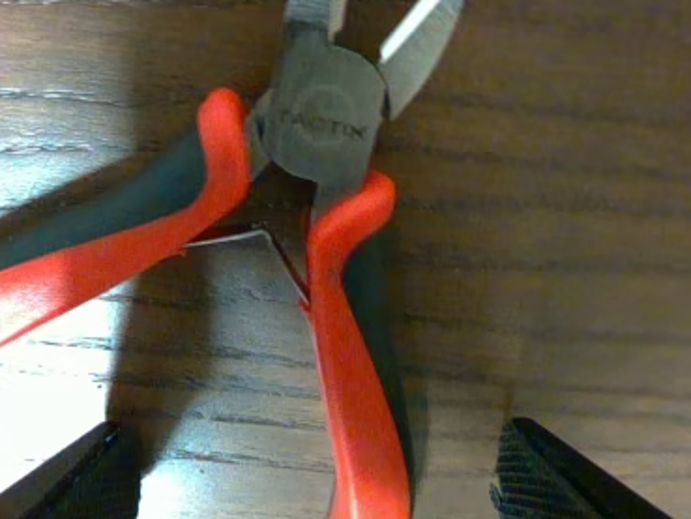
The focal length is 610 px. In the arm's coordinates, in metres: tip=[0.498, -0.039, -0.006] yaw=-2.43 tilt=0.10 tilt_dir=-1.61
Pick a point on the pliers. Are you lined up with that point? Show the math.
Pliers: pixel (70, 257)
Spot straight below the gripper: (304, 450)
Error right in the picture ≈ -0.029 m
Error up in the picture ≈ 0.038 m
Picture right, in the arm's axes = (cos(yaw), sin(yaw)) = (cos(-2.43), sin(-2.43)) = (-0.757, -0.653)
Picture up, in the arm's axes = (-sin(yaw), cos(yaw)) = (0.653, -0.757)
Move = error right * picture right + error up * picture up = -0.029 * (-0.757, -0.653) + 0.038 * (0.653, -0.757) = (0.047, -0.010) m
New position = tip + move = (0.498, -0.039) + (0.047, -0.010) = (0.545, -0.049) m
Length of the move = sqrt(0.047^2 + (-0.010)^2) = 0.048 m
Lined up (within 0.02 m)? 0.048 >= 0.02, so no
